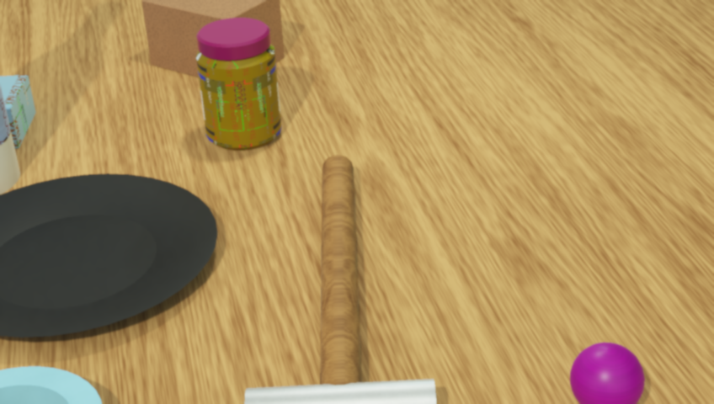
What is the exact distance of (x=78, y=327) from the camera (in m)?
0.764

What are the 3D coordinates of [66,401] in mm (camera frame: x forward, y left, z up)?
(687, 170, -117)

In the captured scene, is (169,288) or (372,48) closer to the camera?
(169,288)

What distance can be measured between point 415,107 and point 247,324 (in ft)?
1.115

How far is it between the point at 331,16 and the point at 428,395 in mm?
654

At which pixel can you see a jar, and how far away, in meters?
(238, 83), 0.957 meters

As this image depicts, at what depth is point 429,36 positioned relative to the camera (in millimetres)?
1187

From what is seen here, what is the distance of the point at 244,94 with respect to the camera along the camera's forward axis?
3.159 feet

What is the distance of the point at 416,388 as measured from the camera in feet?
2.222

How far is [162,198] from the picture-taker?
908 mm

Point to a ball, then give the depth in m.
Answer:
(607, 375), 0.663 m

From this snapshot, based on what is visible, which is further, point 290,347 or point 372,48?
point 372,48

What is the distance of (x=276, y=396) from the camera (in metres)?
0.677

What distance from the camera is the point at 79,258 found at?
0.854m

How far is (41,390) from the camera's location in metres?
0.700

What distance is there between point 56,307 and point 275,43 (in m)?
0.425

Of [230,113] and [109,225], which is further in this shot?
[230,113]

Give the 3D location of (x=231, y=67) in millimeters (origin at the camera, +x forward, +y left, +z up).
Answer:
(950, 101, 109)

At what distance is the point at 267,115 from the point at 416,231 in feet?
0.619
